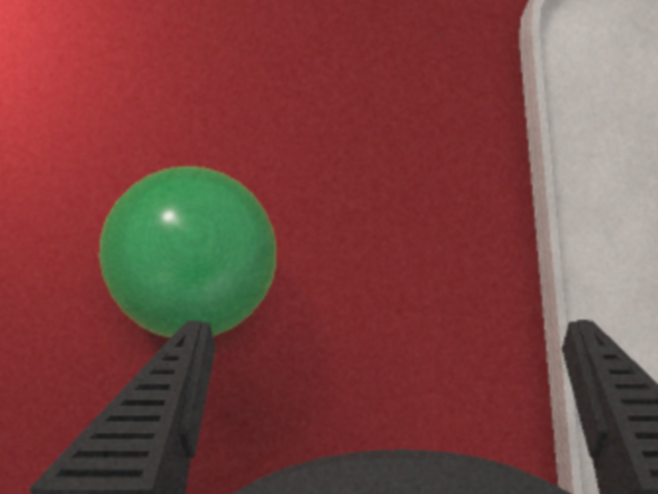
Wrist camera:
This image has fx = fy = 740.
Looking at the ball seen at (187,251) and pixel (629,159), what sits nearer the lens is the ball seen at (187,251).
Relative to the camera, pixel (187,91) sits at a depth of 28.7 centimeters.
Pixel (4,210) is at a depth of 26.4 centimeters.
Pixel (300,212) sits 28.6 centimeters from the camera.
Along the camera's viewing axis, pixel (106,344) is 26.2 centimeters out.
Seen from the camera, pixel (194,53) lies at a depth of 29.1 centimeters.
